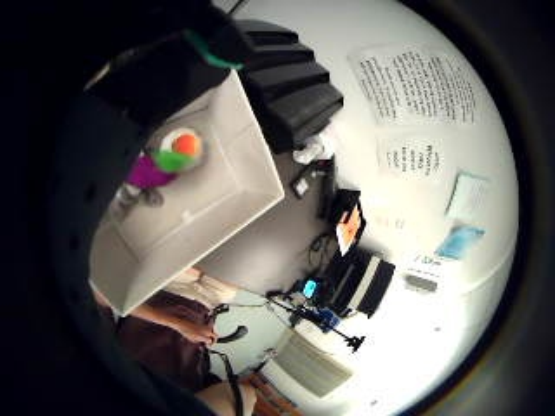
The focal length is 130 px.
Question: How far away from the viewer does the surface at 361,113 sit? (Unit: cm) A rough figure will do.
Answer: About 39cm.

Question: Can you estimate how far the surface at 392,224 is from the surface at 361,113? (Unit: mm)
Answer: Around 698mm.

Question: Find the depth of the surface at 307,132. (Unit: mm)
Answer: Around 281mm.

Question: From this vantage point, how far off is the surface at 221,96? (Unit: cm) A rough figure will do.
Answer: Close to 20cm.

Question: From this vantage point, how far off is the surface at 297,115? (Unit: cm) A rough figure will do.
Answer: Roughly 25cm from the viewpoint.

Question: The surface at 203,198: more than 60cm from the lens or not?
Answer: nope

